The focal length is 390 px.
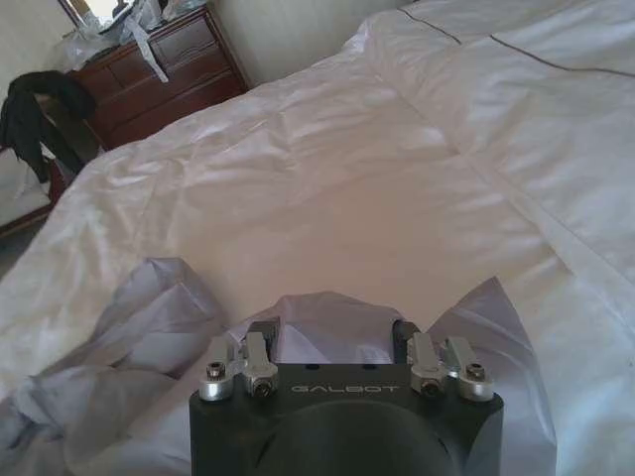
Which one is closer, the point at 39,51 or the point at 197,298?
the point at 197,298

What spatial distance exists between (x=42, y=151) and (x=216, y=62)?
1.283m

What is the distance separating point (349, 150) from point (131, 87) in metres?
2.521

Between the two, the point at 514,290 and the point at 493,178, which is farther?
the point at 493,178

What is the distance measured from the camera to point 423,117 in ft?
2.296

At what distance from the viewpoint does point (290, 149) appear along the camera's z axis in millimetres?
872

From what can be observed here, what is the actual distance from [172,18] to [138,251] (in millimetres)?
2360

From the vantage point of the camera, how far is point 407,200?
1.763 ft

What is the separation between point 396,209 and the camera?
0.533 m

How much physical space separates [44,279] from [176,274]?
0.487 metres

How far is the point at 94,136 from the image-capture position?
280.7cm

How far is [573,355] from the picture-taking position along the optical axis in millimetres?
305

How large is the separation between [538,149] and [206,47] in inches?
103.99

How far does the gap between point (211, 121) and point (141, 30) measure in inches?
67.58

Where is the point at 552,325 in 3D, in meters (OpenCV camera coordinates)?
(0.204, 0.073, 0.329)

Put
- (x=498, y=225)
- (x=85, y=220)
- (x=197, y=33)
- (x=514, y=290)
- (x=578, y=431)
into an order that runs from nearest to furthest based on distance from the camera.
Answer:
(x=578, y=431), (x=514, y=290), (x=498, y=225), (x=85, y=220), (x=197, y=33)

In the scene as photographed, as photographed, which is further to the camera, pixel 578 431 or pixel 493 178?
pixel 493 178

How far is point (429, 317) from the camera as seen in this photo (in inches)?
15.22

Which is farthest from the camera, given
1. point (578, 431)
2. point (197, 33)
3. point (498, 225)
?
point (197, 33)

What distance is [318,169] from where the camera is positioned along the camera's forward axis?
717 millimetres

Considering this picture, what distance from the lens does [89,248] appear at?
2.842 feet

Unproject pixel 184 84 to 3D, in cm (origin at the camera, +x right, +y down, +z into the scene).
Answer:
(-90.1, -108.9, 270.3)

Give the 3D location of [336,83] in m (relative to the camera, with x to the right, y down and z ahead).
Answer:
(0.067, -0.444, 1.099)
